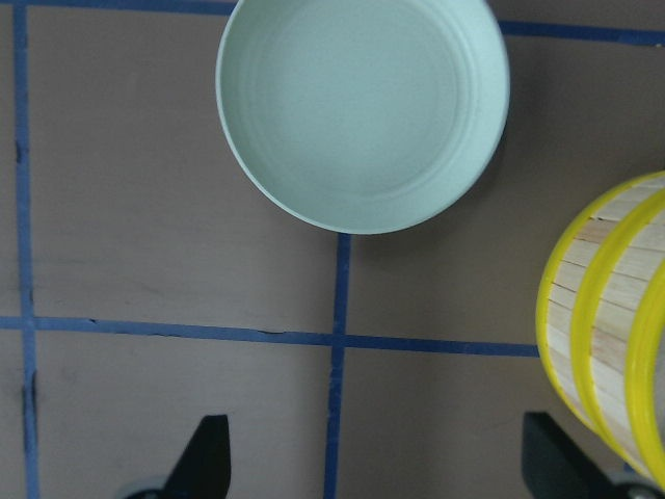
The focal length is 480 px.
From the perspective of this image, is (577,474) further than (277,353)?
No

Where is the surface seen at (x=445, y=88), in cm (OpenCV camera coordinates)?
(7.7, -11.4, 34.2)

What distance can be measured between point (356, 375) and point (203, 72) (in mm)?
254

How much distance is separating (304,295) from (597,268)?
198 mm

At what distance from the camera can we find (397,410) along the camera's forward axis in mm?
377

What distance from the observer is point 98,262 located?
36.1 cm

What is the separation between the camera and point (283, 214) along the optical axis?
35.9 cm

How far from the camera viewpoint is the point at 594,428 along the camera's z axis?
11.43 inches

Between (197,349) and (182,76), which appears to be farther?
(197,349)

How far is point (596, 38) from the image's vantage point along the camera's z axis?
13.73 inches

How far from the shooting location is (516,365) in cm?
37.4

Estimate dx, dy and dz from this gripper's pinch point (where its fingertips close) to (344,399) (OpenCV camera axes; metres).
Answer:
(-0.006, 0.060, 0.215)

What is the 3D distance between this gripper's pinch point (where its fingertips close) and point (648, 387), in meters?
0.17

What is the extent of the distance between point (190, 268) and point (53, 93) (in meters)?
0.16

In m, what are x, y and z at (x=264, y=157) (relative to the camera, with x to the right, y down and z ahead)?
(-0.052, -0.066, 0.346)

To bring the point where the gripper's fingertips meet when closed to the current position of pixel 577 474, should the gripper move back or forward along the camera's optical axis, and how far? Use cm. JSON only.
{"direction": "back", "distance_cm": 4.7}

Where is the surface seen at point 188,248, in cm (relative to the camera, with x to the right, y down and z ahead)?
(-11.2, 0.0, 36.1)

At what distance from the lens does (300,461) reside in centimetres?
38.1

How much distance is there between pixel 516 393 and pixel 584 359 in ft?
0.36

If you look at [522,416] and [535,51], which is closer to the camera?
[535,51]

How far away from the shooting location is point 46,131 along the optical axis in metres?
0.35

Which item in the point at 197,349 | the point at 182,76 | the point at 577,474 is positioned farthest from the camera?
the point at 197,349

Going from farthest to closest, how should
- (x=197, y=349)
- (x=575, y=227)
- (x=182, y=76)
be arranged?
(x=197, y=349) → (x=182, y=76) → (x=575, y=227)

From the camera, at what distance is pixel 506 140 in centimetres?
35.7

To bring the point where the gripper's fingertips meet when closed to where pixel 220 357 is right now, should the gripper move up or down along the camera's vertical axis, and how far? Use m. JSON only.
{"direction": "down", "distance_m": 0.025}

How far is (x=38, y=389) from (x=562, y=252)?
1.313 ft
